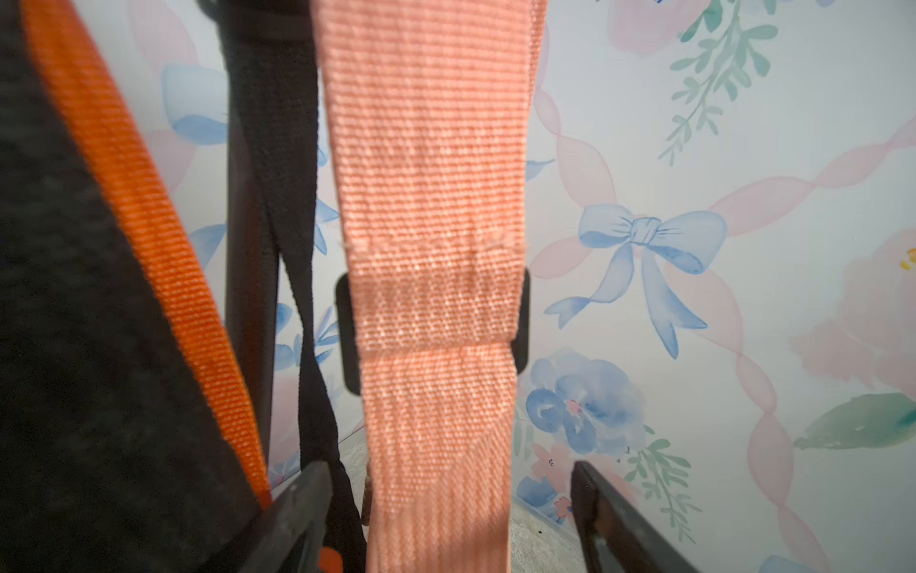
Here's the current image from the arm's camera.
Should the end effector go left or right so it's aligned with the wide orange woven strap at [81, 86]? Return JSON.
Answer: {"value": "left"}
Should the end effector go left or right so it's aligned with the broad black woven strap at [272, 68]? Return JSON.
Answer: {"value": "left"}
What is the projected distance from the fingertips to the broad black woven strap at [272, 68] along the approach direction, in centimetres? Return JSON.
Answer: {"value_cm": 3.2}
